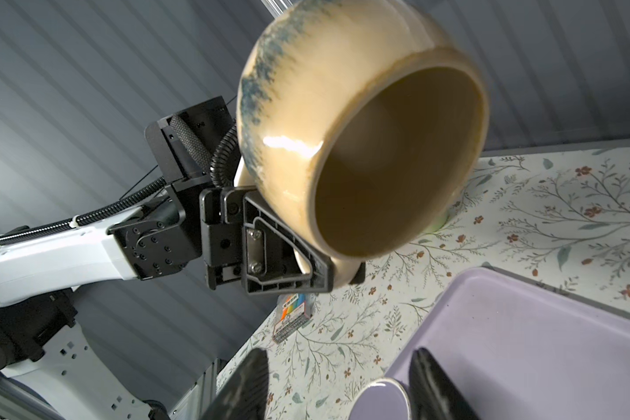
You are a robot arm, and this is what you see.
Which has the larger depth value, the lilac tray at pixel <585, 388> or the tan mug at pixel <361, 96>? lilac tray
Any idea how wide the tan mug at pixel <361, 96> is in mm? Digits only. 80
